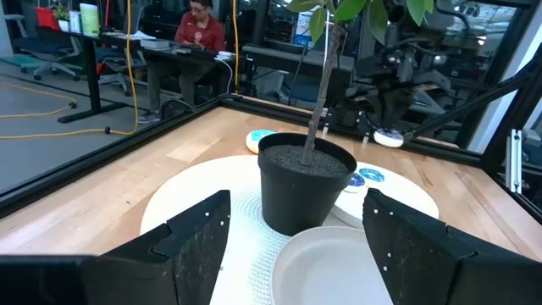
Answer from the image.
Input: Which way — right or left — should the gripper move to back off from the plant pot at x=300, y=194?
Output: left
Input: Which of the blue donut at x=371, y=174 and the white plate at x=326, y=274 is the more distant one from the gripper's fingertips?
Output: blue donut
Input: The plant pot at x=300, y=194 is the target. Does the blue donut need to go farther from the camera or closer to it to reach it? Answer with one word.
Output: closer
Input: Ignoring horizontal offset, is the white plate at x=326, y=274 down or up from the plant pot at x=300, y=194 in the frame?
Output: down
